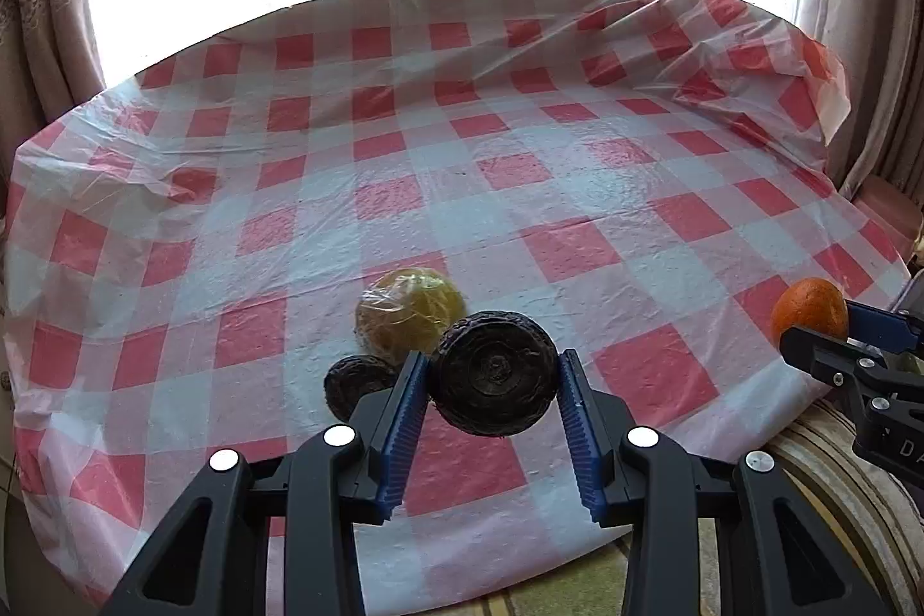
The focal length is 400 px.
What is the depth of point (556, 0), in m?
0.528
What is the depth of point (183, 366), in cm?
20.3
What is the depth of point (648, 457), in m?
0.071
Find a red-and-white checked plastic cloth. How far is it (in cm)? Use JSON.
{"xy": [605, 158], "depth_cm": 36.5}
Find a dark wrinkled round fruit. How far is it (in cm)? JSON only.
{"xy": [494, 361], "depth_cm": 11.7}
